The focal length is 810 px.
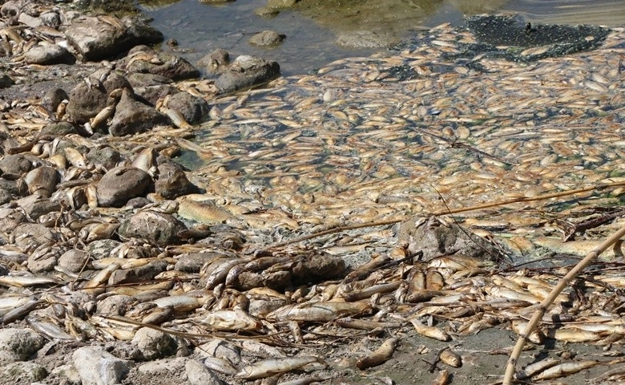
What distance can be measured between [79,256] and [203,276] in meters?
1.19

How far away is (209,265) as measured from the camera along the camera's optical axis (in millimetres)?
5848

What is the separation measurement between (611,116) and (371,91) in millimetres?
2826

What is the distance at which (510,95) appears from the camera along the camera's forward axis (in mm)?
8984

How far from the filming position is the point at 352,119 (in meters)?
9.03

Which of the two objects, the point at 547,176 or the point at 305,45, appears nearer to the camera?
the point at 547,176

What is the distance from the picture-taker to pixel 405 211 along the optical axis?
6.80 meters

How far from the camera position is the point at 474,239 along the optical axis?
582 cm

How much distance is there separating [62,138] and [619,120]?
19.2 feet

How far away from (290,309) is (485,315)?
122 centimetres

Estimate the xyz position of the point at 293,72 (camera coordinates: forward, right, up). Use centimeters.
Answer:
(1099, -25, 162)

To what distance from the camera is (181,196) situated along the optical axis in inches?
305

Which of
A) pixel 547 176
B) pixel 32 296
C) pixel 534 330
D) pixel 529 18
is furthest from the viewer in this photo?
pixel 529 18

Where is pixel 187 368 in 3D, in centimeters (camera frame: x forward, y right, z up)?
(433, -66, -94)

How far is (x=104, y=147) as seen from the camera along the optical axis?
8.55 metres

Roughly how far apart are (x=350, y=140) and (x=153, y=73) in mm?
4017

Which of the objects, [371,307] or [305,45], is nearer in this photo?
[371,307]

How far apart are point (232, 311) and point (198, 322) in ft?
0.74

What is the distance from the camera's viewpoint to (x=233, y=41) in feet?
42.0

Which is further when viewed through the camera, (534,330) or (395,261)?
(395,261)

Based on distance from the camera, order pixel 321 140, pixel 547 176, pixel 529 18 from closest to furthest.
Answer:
1. pixel 547 176
2. pixel 321 140
3. pixel 529 18

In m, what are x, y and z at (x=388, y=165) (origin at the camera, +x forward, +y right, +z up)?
(7.80, 0.73, 0.26)

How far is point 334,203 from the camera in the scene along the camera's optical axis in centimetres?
721
